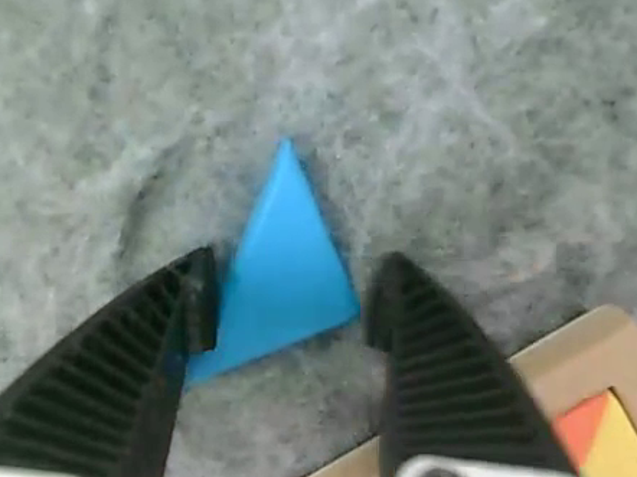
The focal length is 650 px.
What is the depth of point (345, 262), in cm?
12.5
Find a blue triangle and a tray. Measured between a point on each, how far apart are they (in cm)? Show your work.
Blue triangle: at (283, 254), depth: about 11.7 cm
Tray: at (593, 343), depth: about 12.6 cm
Gap in the image plane: about 6.2 cm
Depth gap = 12.6 - 11.7 = 0.9 cm
Total distance = sqrt(gap in the image plane^2 + depth gap^2) = sqrt(6.2^2 + 0.9^2) = 6.3 cm
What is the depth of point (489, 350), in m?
0.097
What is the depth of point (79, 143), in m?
0.115
